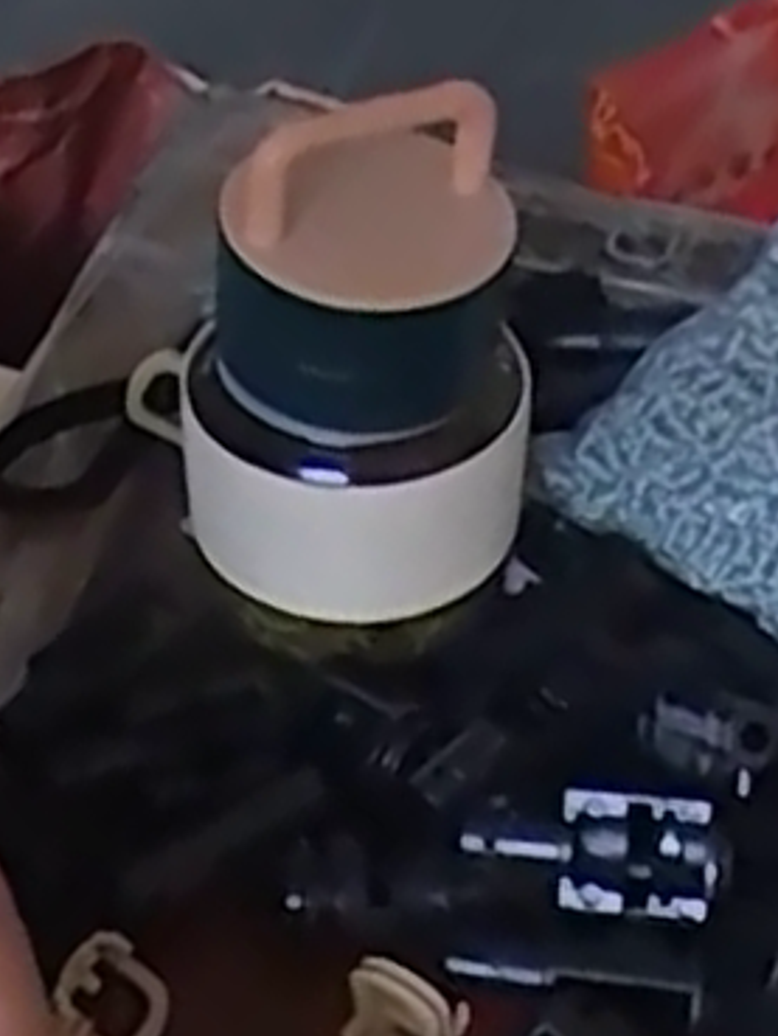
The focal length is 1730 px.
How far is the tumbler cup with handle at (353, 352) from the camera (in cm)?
37.5
